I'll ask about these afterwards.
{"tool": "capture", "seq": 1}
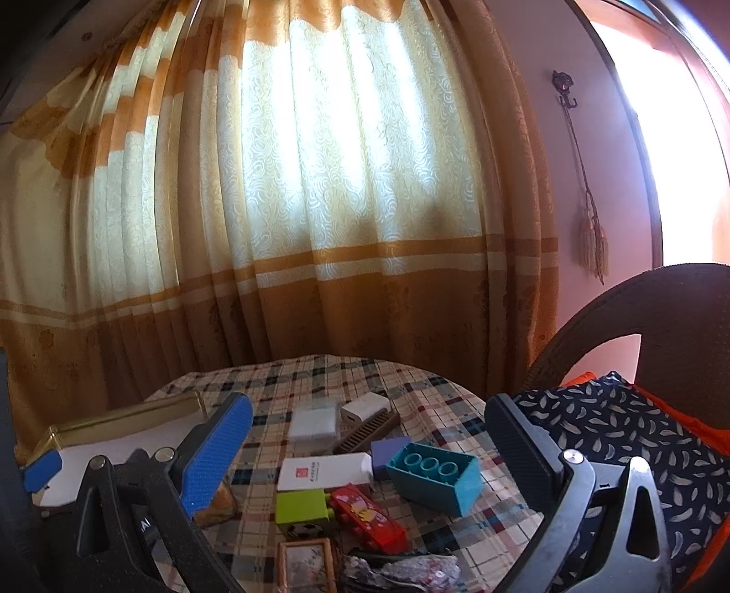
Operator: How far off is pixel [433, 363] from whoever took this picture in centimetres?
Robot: 60.2 cm
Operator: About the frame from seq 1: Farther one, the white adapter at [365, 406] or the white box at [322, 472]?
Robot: the white adapter
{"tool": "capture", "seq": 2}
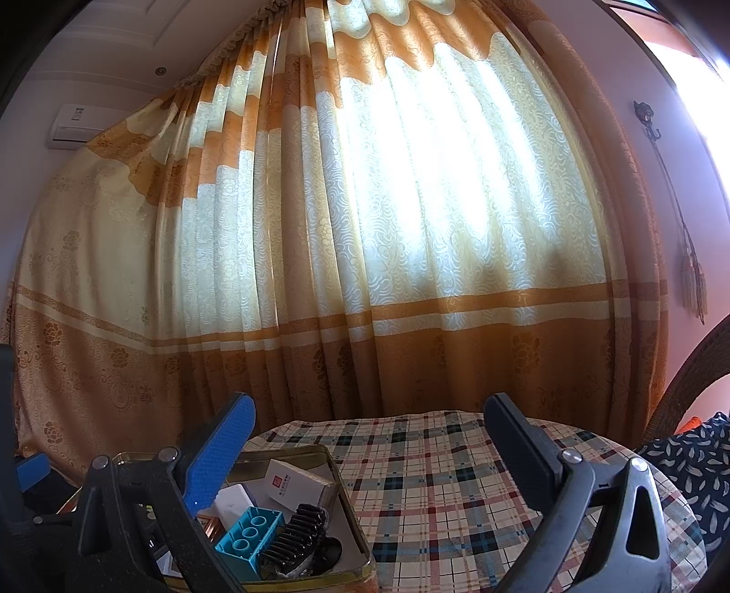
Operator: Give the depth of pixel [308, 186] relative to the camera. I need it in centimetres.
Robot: 69.0 cm
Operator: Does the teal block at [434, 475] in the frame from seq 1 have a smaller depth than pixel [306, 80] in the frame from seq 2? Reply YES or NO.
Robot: YES
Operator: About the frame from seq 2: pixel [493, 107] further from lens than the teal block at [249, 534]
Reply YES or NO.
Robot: YES
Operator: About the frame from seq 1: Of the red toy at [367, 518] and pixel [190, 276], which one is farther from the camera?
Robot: pixel [190, 276]
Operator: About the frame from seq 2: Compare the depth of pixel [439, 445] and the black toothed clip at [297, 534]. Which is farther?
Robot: pixel [439, 445]
